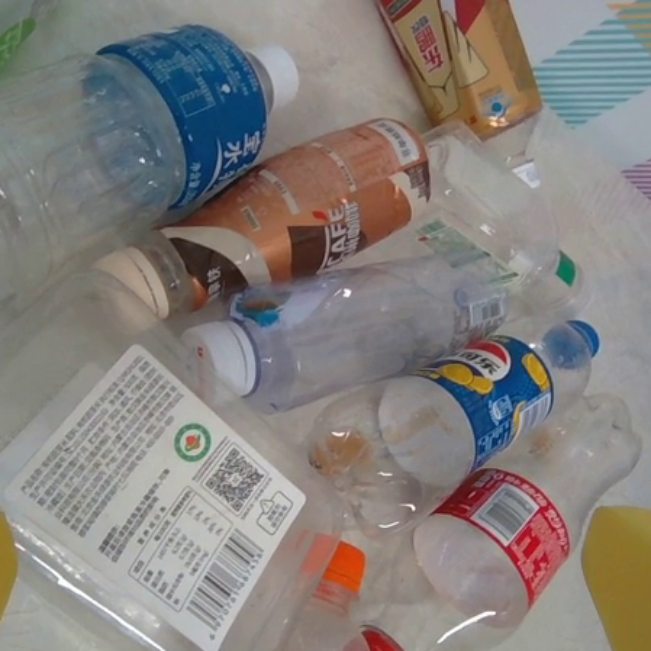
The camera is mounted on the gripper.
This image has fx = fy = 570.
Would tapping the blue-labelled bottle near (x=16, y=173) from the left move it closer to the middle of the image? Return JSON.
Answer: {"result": "yes"}
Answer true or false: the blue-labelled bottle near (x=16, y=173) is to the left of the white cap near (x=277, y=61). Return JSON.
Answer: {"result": "true"}
